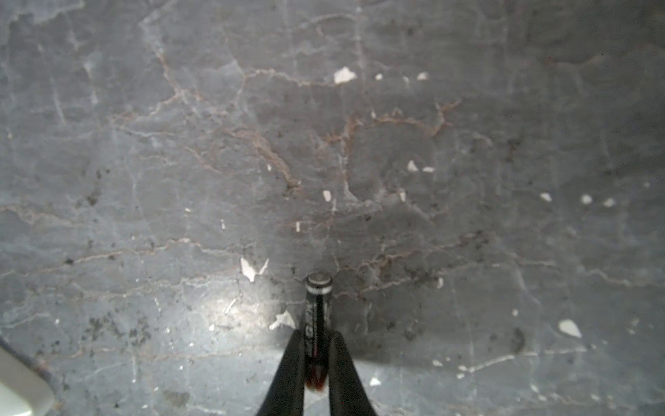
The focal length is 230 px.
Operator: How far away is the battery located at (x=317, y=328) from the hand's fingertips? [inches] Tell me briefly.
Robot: From the fingertips, the distance to the battery located at (x=317, y=328) comes to 0.3in.
